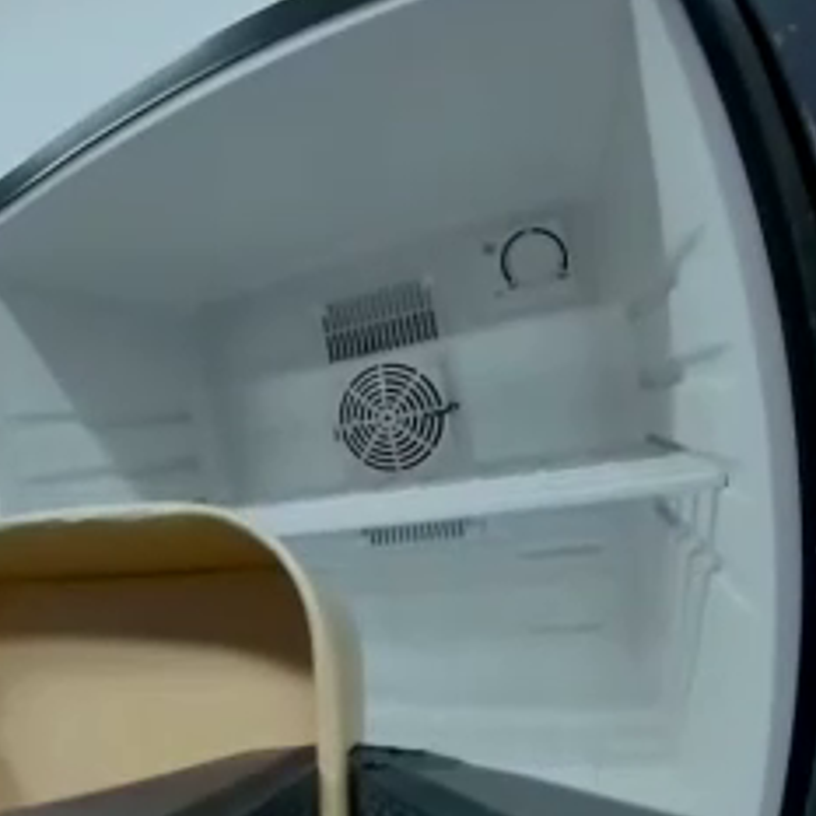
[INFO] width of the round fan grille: 8.3 cm
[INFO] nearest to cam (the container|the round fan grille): the container
